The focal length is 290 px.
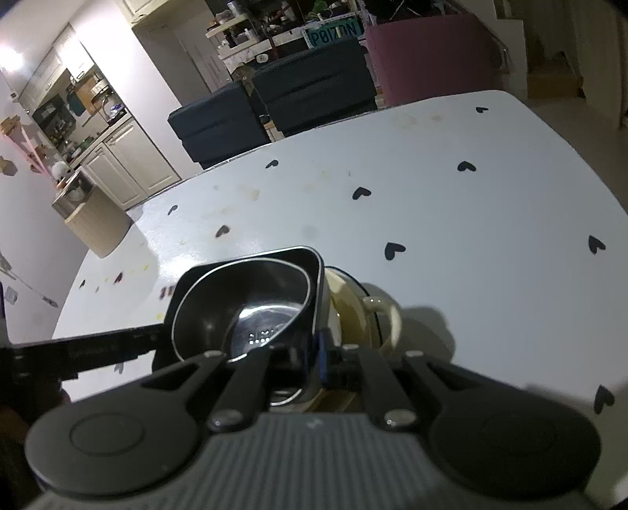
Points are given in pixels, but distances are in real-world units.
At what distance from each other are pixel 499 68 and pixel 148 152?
2.81 metres

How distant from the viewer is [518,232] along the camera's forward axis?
26.0 cm

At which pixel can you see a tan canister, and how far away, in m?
(92, 224), 0.522 m

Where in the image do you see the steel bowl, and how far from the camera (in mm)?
(243, 314), 202 mm

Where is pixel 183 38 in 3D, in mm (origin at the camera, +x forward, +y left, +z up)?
(1608, 1062, 1838)

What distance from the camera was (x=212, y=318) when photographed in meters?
0.20

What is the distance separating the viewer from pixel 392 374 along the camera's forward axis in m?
0.08

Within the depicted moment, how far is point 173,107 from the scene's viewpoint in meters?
1.70

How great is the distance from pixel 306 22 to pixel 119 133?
65.98 inches

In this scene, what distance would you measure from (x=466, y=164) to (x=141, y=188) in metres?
2.69

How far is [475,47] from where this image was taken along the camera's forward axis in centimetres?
120.8

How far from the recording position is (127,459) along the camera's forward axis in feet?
0.12

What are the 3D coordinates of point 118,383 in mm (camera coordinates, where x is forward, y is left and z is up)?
(341, 299, -176)

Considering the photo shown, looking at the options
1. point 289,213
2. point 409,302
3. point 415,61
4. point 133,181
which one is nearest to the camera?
point 409,302

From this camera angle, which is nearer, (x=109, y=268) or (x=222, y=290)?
(x=222, y=290)

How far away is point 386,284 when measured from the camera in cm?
29.0

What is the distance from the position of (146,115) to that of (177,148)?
39.3 cm

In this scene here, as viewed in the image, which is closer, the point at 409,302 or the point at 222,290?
the point at 222,290

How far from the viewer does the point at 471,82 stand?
4.553ft

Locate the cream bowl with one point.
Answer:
(353, 310)
